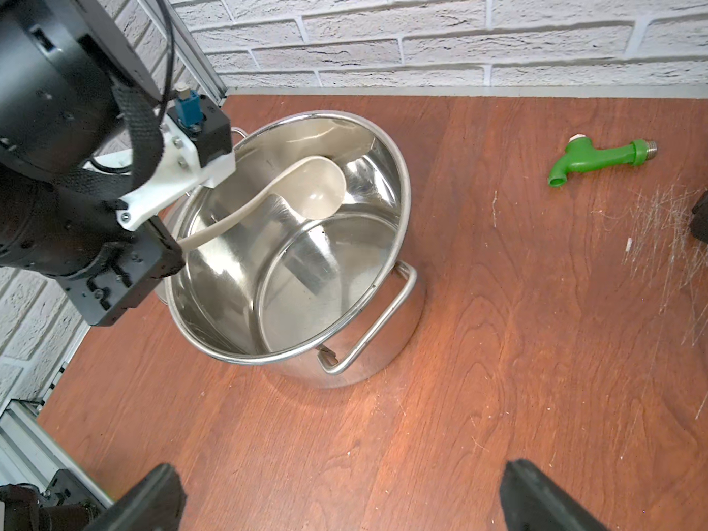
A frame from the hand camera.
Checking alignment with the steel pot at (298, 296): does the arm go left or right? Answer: The steel pot at (298, 296)? left.
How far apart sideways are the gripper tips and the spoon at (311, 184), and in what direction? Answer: Approximately 5.1cm to the left.
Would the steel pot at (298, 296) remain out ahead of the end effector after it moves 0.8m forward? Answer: no
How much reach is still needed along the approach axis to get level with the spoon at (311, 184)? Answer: Close to 43.0cm.
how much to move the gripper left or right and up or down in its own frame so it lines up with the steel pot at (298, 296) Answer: Move the gripper 7.1cm to the left and 14.1cm down.
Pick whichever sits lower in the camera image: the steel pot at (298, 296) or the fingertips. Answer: In the camera image, the fingertips appear lower than the steel pot at (298, 296).
